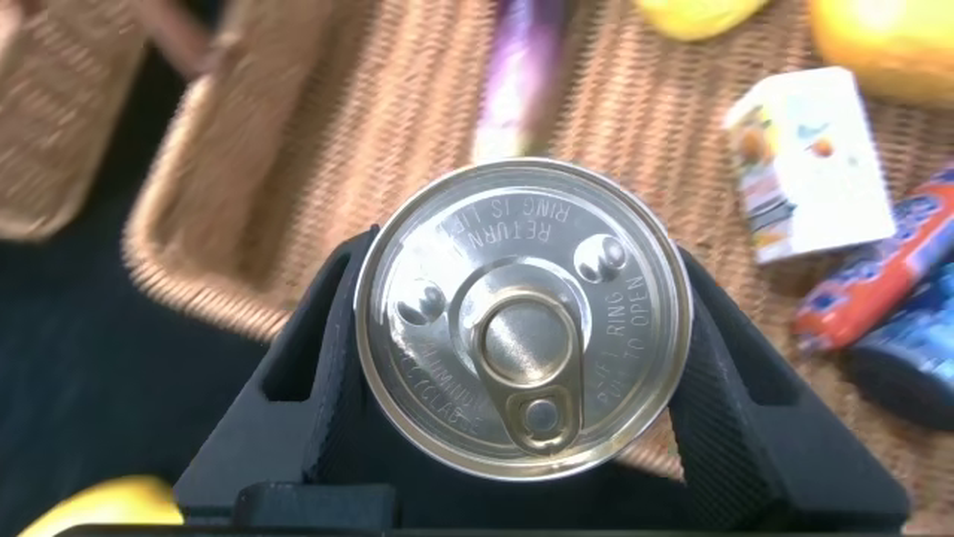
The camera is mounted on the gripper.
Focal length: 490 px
Question: How much jaw opening does the small tin can located at (525, 296) require?
A) 2.2 cm
B) 3.8 cm
C) 1.2 cm
D) 6.9 cm
Answer: D

Question: What's the camera's distance to the yellow fruit located at (886, 38)?
A) 21.7 cm
B) 14.8 cm
Answer: A

